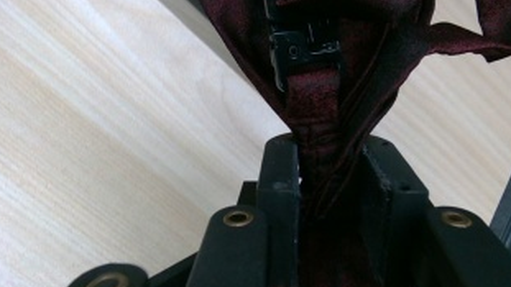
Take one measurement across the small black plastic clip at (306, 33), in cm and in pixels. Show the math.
True span ≈ 1.7 cm
Opposite edges: (270, 39), (335, 30)
Span in the image = √((335 − 270)² + (39 − 30)²) = 66 px
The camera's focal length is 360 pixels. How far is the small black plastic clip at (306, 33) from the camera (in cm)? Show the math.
Distance = focal length × true span ÷ span in the image = 360 × 1.7 ÷ 66 = 9.3 cm
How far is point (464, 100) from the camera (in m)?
0.286
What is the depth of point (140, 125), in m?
0.197
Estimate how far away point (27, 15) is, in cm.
18.9
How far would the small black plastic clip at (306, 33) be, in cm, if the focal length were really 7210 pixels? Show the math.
Distance = focal length × true span ÷ span in the image = 7210 × 1.7 ÷ 66 = 185.7 cm
